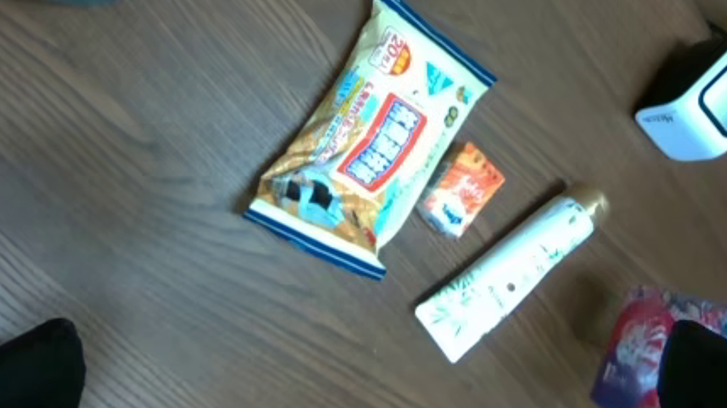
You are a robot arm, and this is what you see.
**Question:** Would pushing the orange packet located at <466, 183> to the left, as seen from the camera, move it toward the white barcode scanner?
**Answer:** no

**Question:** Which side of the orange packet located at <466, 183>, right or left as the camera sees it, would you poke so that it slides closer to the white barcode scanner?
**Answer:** left

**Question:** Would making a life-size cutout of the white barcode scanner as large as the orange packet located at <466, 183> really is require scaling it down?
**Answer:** yes

